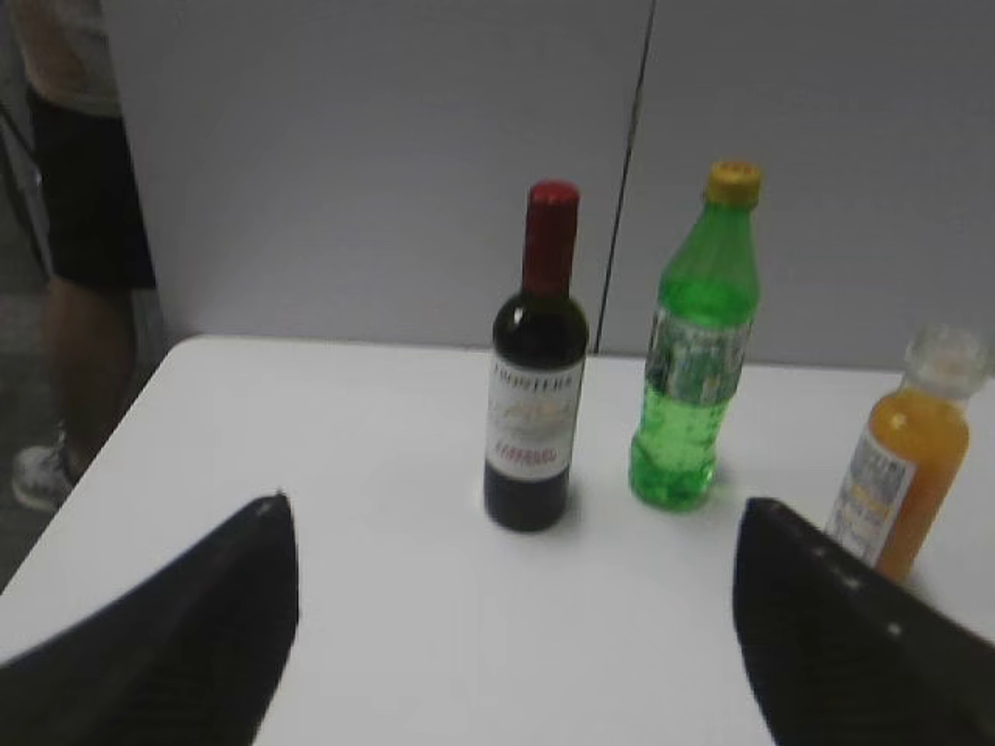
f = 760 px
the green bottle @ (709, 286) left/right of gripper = right
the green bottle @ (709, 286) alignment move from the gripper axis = right by 12.3 centimeters and down by 5.4 centimeters
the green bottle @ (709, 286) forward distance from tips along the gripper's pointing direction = 35.3 centimeters
